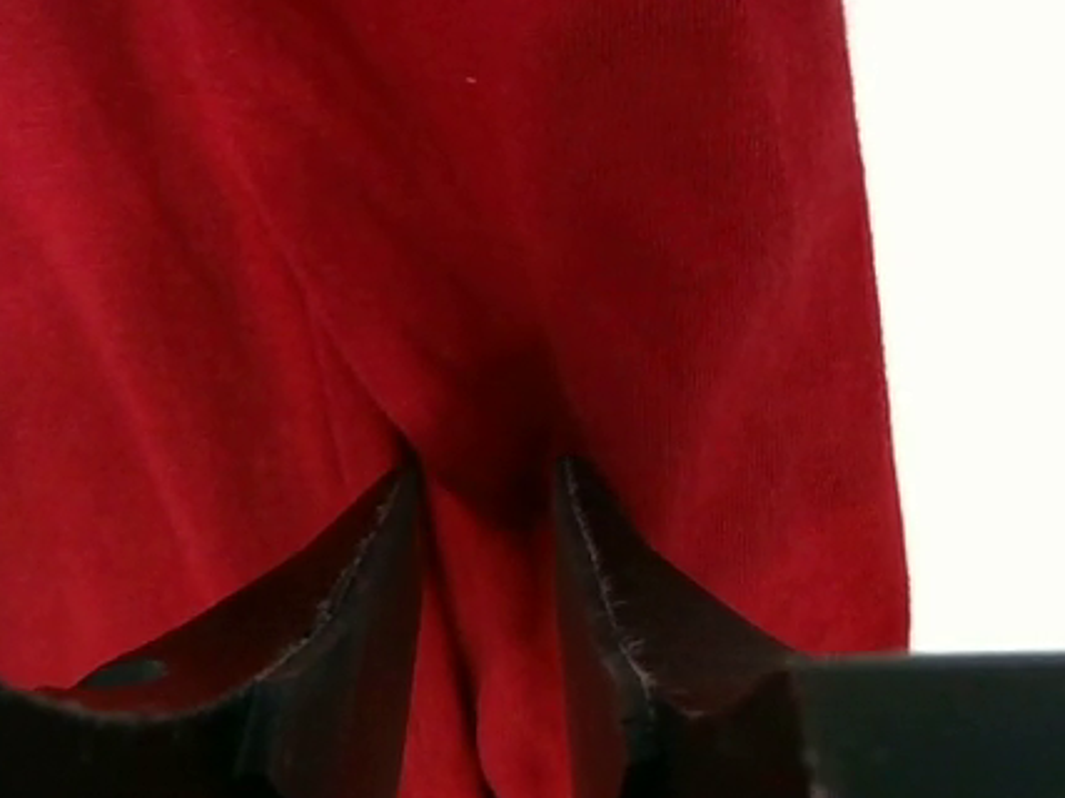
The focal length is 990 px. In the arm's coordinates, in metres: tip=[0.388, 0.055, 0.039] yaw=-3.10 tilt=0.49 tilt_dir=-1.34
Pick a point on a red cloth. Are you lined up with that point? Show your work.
Red cloth: pixel (342, 128)
Spot straight below the gripper: (488, 480)
Error right in the image ≈ -0.017 m
Error up in the image ≈ 0.053 m
Image right, in the arm's axes = (cos(yaw), sin(yaw)) = (cos(-3.10), sin(-3.10)) = (-0.999, -0.042)
Image up, in the arm's axes = (-sin(yaw), cos(yaw)) = (0.042, -0.999)
Move = error right · image right + error up · image up = -0.017 · (-0.999, -0.042) + 0.053 · (0.042, -0.999) = (0.019, -0.052) m
New position = tip + move = (0.388, 0.055) + (0.019, -0.052) = (0.407, 0.003) m
Length of the move = √(0.019² + (-0.052)²) = 0.055 m
Lined up (within 0.02 m)? 0.055 ≥ 0.02, so no
